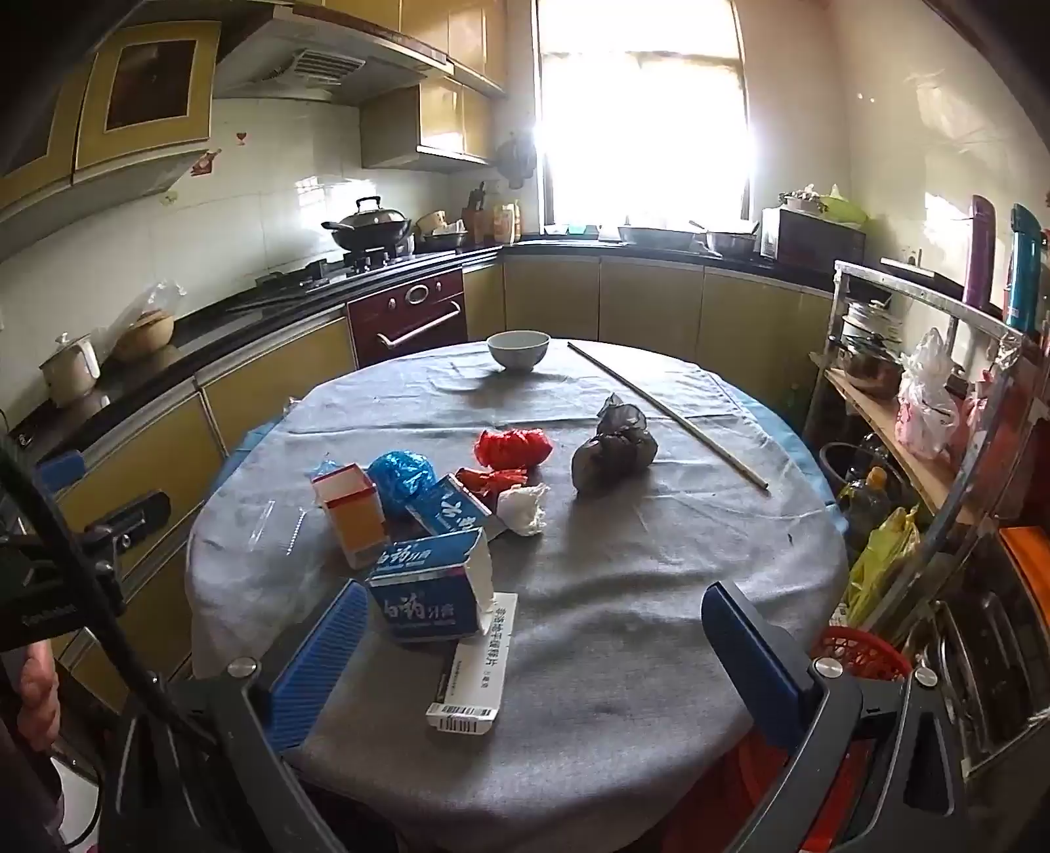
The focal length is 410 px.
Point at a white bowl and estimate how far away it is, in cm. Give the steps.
Location: (519, 350)
Edge pixels: (489, 348), (546, 352)
Size in the image = √((546 − 489)² + (352 − 348)²) = 57 px
Real size ≈ 10.0 cm
Depth = focal length × real size ÷ size in the image = 410 × 10.0 ÷ 57 = 71.9 cm
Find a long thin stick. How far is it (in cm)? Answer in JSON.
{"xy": [690, 428], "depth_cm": 53.2}
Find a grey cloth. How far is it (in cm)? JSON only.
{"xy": [621, 703], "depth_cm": 23.4}
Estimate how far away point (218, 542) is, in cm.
36.0
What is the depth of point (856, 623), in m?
0.580
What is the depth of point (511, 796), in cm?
17.9
